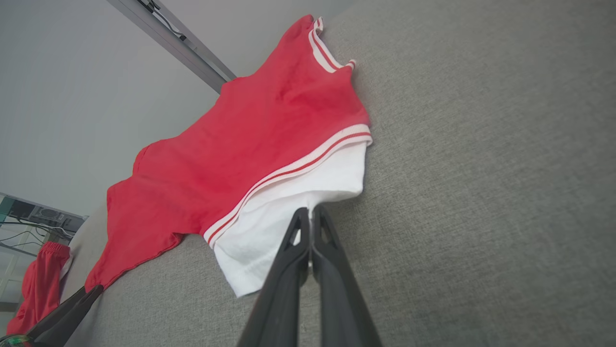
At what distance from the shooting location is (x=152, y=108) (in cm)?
63.3

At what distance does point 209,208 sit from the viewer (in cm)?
22.1

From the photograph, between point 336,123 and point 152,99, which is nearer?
point 336,123

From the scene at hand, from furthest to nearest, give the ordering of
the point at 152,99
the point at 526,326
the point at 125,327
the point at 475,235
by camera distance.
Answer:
the point at 152,99, the point at 125,327, the point at 475,235, the point at 526,326

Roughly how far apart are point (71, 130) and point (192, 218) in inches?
29.34

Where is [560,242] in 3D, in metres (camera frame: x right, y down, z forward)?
(0.103, 0.020, 0.093)

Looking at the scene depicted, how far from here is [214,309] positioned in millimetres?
175

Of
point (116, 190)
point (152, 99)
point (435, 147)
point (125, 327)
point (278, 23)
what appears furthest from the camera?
point (152, 99)

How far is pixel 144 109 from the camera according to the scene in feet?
2.077

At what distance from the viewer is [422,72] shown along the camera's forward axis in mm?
167

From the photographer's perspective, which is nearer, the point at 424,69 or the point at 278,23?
the point at 424,69

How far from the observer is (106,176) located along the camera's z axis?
2.726 feet

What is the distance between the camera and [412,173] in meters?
0.138

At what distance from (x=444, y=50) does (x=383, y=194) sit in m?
0.117

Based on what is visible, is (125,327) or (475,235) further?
(125,327)

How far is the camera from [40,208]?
1.175 metres

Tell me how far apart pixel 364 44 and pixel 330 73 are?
0.057 m

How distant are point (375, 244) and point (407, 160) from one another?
0.054 meters

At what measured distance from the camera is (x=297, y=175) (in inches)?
6.59

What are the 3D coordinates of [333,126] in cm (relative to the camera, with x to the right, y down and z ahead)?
(1.9, -4.9, 17.6)

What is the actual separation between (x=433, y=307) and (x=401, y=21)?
0.231 meters

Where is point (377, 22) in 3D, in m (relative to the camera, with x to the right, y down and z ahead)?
(0.068, -0.167, 0.229)

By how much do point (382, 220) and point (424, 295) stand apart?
4.3 cm
